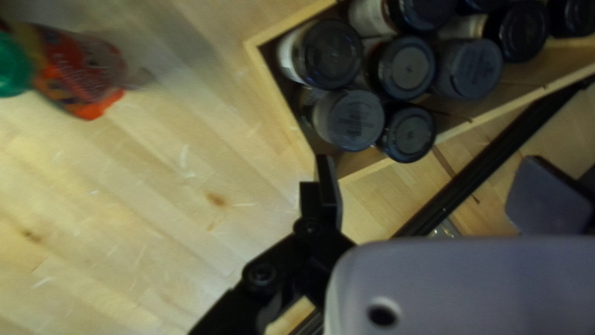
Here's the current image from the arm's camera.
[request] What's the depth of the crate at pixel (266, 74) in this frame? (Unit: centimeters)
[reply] I'd estimate 25.3 cm.
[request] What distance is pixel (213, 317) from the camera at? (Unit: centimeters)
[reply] It's roughly 9.2 cm from the lens.
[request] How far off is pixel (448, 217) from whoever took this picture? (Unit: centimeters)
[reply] Looks like 42.1 cm.
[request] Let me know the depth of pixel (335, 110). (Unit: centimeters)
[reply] Estimated at 21.5 cm.
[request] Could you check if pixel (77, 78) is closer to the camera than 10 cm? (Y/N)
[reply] N
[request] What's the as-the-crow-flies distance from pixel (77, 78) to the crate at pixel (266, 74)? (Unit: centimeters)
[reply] Best guess: 12.6 cm.
